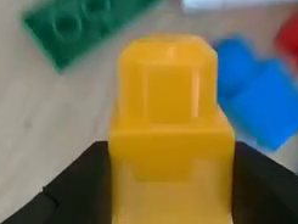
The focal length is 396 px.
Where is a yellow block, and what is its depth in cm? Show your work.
Position in the image: (169, 156)
Endpoints: (108, 148), (234, 148)
Span in the image = 234 − 108 = 126 px
Real span ≈ 3.0 cm
Distance = focal length × real span ÷ span in the image = 396 × 3.0 ÷ 126 = 9.4 cm
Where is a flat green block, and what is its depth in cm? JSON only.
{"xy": [94, 18], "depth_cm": 17.9}
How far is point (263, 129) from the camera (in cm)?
19.6
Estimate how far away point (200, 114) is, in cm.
9.8
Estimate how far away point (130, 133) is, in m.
0.10
